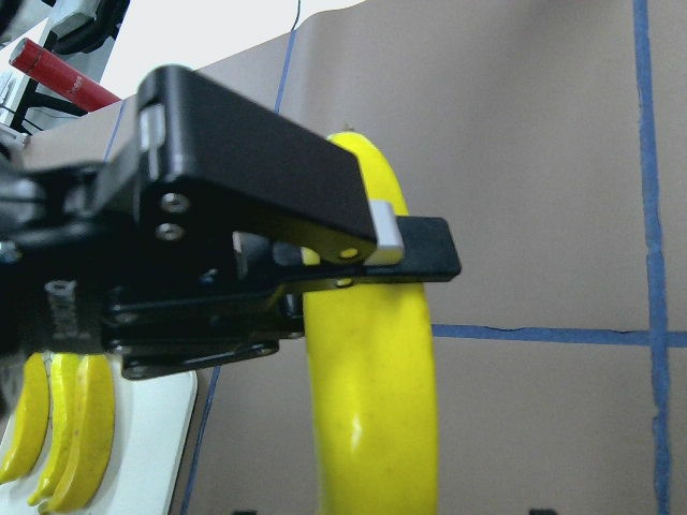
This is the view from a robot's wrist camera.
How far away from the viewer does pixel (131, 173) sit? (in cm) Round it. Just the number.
10
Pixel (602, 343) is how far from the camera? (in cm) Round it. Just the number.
33
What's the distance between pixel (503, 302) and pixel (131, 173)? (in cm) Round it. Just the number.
32
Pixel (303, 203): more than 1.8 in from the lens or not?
Yes.
